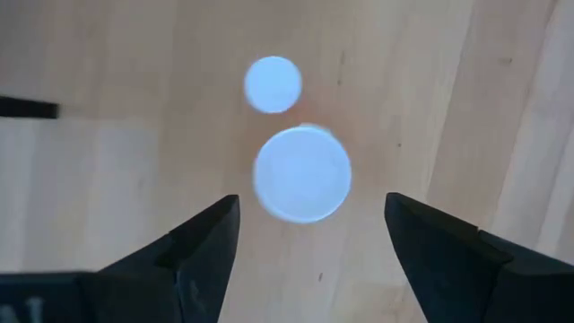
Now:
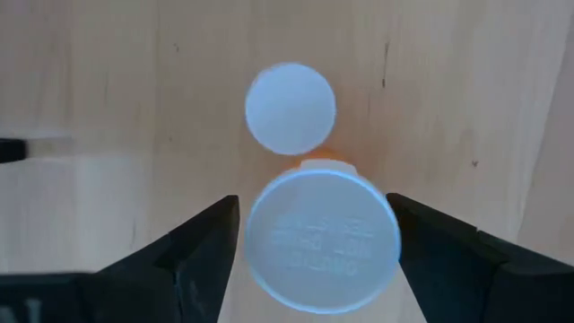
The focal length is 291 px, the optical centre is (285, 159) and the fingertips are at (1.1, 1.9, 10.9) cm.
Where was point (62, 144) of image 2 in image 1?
[87, 111]
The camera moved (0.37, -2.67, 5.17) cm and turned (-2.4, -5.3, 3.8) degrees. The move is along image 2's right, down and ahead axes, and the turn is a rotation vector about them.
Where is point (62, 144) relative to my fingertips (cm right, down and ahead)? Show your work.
In image 1: (87, 111)
Lens distortion: small
With the camera's turn undone = (87, 111) rotated by (2.4, 5.3, -3.8) degrees = (120, 113)
Shift in x = 120 − 62 = 58 px
Pixels from centre = 120 − 285 = -165 px
Depth = (focal length × move right − pixels from centre × move ahead) ÷ shift = (291 × 0.37 − (-165) × 5.17) ÷ 58 = (107.67 − (-853.05)) ÷ 58 = 960.72 ÷ 58 = 16.6 cm
Right of the camera ≈ -12.9 cm
Down from the camera ≈ -0.9 cm
Offset = (right, down, depth) − fingertips = (-12.9, -0.9, 16.6) − (1.1, 1.9, 10.9) = (-14.0, -2.8, 5.7) cm
Between the fingers? no
